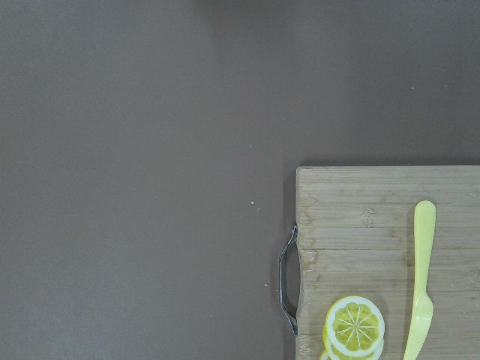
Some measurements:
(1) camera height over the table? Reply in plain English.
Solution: It's 366 millimetres up.
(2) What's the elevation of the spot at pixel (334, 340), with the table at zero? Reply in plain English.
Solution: Its height is 37 millimetres.
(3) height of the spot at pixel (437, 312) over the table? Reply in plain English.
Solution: Its height is 19 millimetres.
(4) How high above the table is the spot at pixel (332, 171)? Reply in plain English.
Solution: It's 15 millimetres up.
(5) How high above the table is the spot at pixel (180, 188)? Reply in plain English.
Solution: It's 0 millimetres up.
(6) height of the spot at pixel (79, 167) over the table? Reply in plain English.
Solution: It's 0 millimetres up.
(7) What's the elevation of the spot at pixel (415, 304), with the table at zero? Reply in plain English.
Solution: Its height is 22 millimetres.
